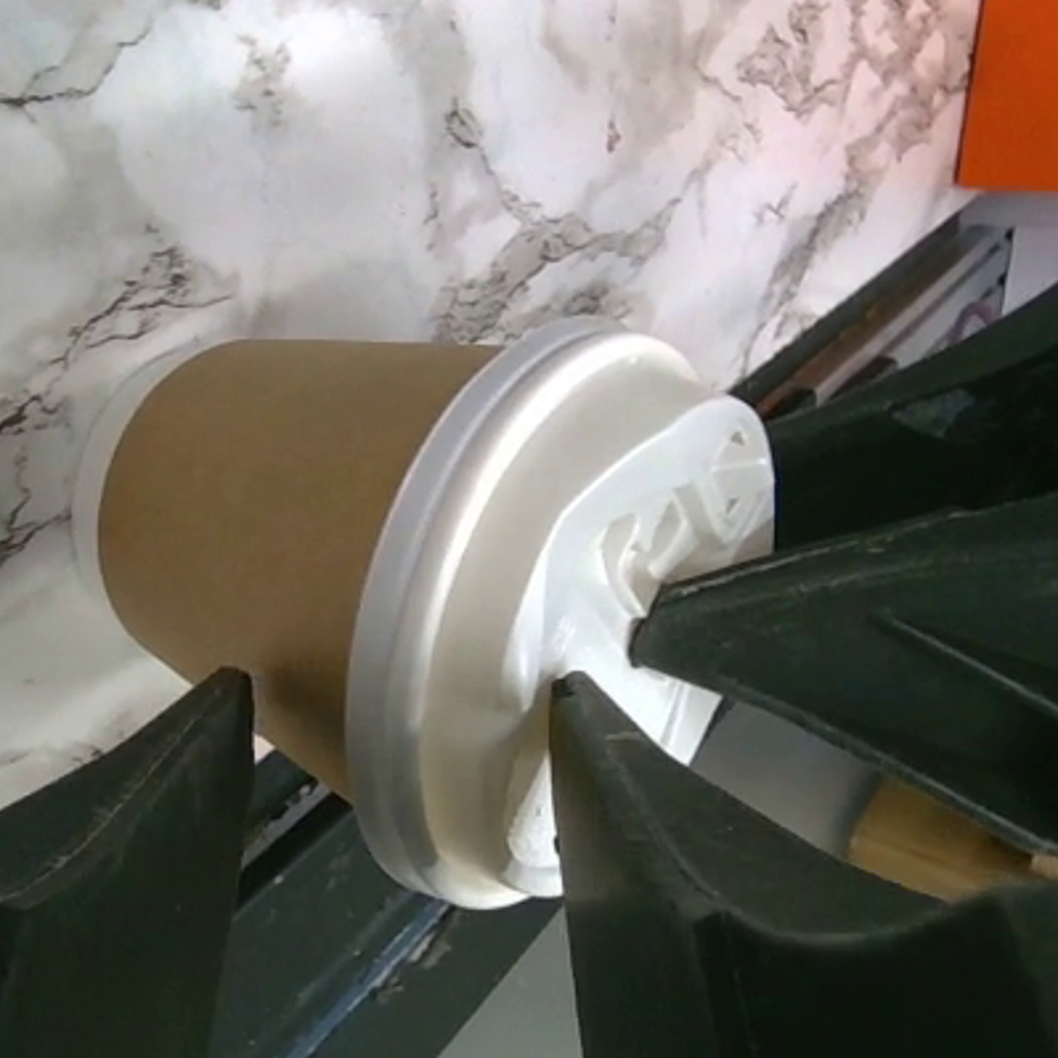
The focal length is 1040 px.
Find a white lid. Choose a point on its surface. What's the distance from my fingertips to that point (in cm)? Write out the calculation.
Where the fingertips would meet: at (397, 695), depth ≈ 14.9 cm
White lid: at (584, 478), depth ≈ 12.8 cm
Forward = object depth − fingertip depth = 12.8 − 14.9 = -2.1 cm
Right of the fingertips ≈ 2.4 cm
Down from the fingertips ≈ -2.9 cm
Distance = √(forward² + right² + down²) = √((-2.1)² + 2.4² + (-2.9)²) = 4.3 cm
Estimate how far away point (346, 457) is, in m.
0.142
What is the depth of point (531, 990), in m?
0.396
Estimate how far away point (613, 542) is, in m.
0.139
